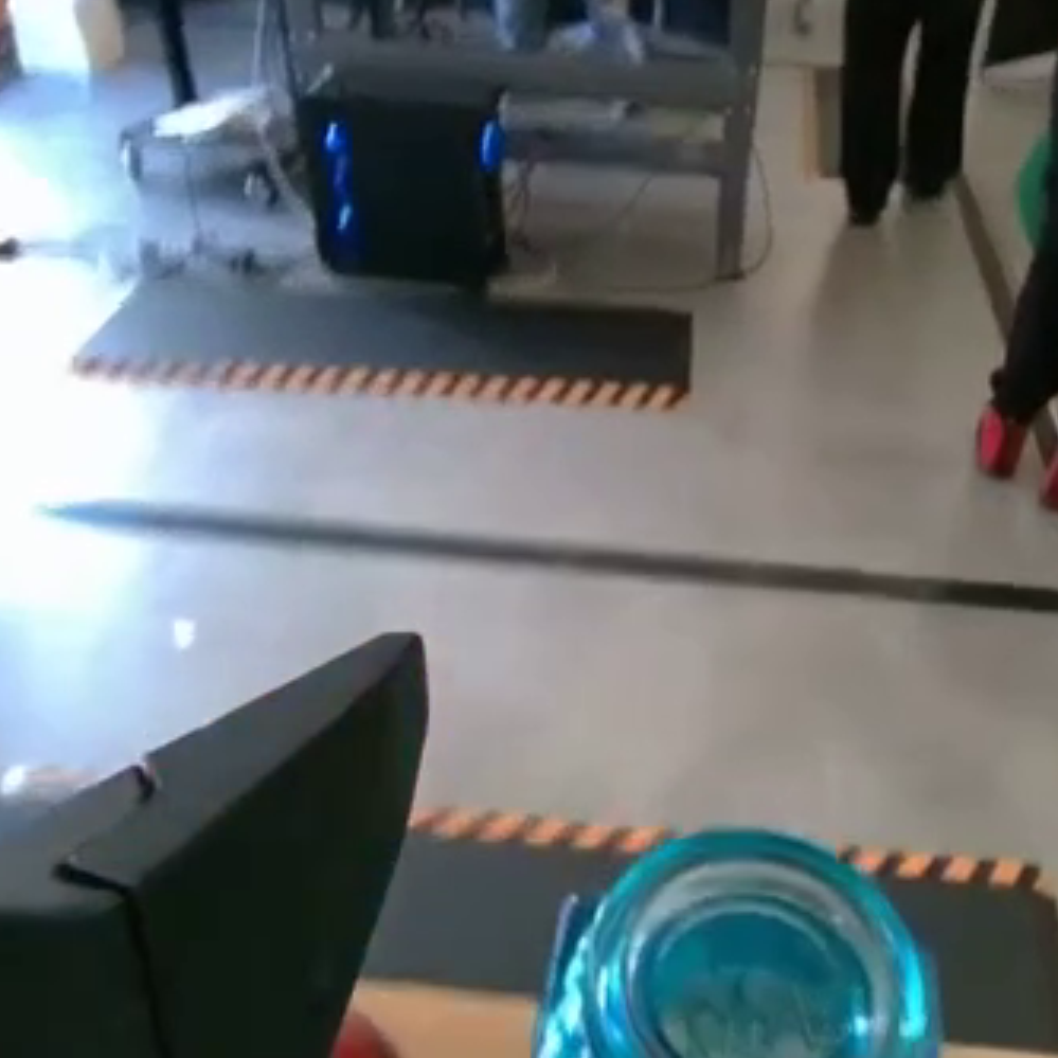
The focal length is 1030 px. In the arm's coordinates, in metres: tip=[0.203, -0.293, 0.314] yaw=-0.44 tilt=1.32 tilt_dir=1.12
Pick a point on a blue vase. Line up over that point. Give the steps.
Blue vase: at (738, 961)
Spot straight below the gripper: (751, 940)
Error right in the picture ≈ -0.002 m
Error up in the picture ≈ -0.001 m
Picture right, in the arm's axes = (cos(yaw), sin(yaw)) = (cos(-0.44), sin(-0.44)) = (0.905, -0.426)
Picture up, in the arm's axes = (-sin(yaw), cos(yaw)) = (0.426, 0.905)
Move = error right × picture right + error up × picture up = -0.002 × (0.905, -0.426) + (-0.001) × (0.426, 0.905) = (-0.002, 0.000) m
Goal = tip + move = (0.203, -0.293) + (-0.002, 0.000) = (0.201, -0.293) m
Length of the move = √((-0.002)² + 0.000²) = 0.002 m
Lined up before moving (within 0.02 m)? 0.002 < 0.02, so yes
